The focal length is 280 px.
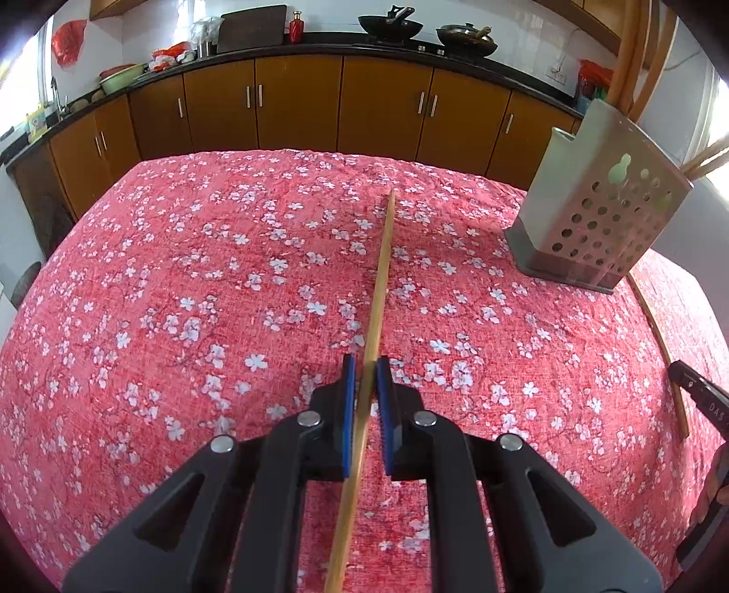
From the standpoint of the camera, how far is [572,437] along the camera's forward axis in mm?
112

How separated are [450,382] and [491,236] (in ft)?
0.463

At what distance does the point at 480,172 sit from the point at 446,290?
1.374 meters

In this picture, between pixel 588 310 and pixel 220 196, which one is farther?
pixel 220 196

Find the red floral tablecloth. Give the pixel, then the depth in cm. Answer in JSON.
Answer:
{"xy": [182, 274], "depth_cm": 15.6}

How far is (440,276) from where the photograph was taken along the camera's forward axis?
0.586 feet

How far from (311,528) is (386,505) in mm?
33

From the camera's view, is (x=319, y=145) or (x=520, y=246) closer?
(x=520, y=246)

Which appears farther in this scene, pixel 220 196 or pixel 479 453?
pixel 220 196

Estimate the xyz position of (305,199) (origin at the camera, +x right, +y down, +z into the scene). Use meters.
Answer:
(-0.047, -0.081, 0.217)

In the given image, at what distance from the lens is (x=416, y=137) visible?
44.43 inches

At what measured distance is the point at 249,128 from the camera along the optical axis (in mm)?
1063

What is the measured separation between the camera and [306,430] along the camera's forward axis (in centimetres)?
7.2

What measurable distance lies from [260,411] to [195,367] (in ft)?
0.139

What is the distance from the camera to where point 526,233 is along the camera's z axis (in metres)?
0.189

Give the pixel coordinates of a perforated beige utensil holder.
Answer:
[597,205]

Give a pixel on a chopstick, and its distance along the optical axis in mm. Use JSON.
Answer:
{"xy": [382, 269], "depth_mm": 169}

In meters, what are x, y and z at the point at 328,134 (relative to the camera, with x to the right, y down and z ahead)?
(-0.159, -0.748, 1.122)

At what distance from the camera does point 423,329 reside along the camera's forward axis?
0.151 metres

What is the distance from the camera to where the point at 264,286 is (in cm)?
15.8
